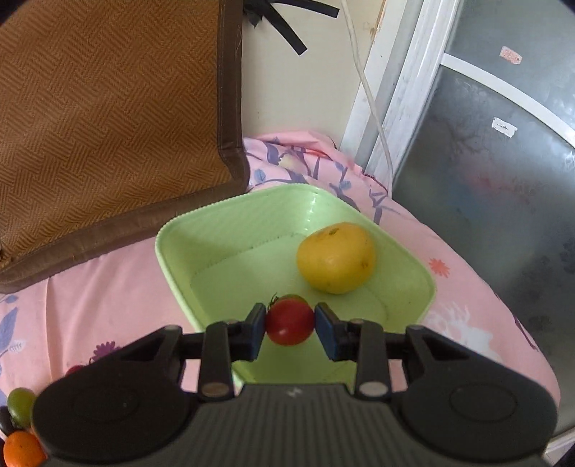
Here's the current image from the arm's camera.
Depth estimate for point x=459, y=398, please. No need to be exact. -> 5 centimeters
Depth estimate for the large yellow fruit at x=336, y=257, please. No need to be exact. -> 19 centimeters
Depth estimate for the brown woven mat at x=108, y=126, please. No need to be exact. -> 21 centimeters
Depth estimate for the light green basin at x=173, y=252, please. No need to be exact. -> 18 centimeters
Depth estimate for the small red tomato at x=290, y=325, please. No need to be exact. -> 14 centimeters
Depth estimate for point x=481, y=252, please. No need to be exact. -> 38 centimeters
